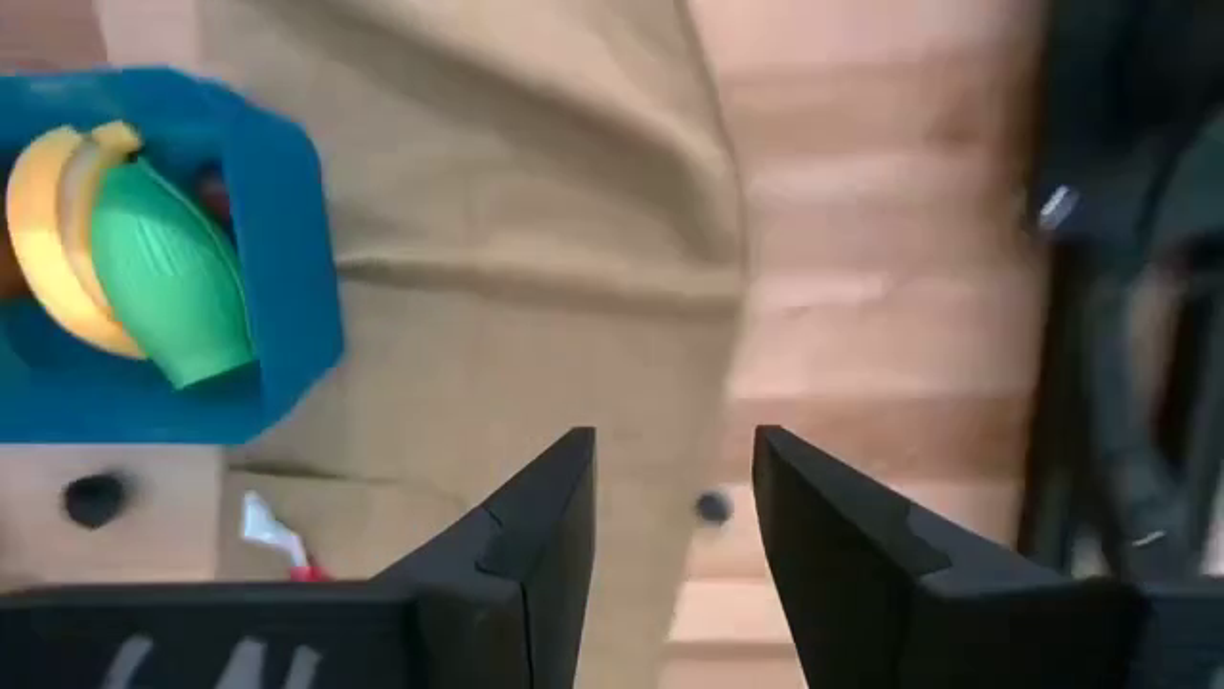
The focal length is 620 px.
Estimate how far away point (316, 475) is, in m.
0.294
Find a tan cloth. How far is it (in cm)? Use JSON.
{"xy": [507, 117], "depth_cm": 25.4}
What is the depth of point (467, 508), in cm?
29.6
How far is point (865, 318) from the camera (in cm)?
27.8
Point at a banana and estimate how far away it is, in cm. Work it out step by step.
Pixel: (62, 165)
Endpoints: (71, 128), (76, 336)
Size in pixels = sqrt((76 - 71)^2 + (336 - 128)^2) = 208 px
True size ≈ 7.8 cm
Depth = focal length * true size / size in pixels = 620 * 7.8 / 208 = 23.2 cm
